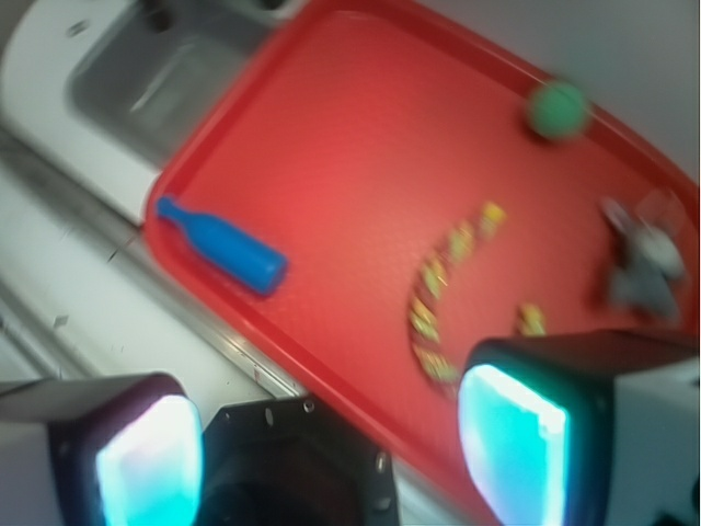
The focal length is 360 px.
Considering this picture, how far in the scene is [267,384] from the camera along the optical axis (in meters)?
0.26

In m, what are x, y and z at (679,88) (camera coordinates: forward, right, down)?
(0.212, 0.236, -0.122)

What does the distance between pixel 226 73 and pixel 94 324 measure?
0.765 ft

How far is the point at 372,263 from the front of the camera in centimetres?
26.6

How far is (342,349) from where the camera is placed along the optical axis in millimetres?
255

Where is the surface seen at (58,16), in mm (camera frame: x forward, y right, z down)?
(329, -282, -258)

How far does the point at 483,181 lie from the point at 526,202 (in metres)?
0.04

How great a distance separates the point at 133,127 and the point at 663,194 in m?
0.44

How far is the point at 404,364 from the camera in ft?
0.82

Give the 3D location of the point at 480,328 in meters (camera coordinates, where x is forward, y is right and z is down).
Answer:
(0.251, 0.103, 0.042)

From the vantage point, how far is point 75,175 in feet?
0.96

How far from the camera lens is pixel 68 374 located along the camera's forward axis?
0.26m

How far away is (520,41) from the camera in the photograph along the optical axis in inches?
10.47

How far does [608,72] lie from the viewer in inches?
9.45

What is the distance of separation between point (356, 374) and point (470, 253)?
119mm

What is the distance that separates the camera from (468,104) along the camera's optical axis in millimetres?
284

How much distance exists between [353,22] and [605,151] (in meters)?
0.23

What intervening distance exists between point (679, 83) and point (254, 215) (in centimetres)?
31.4
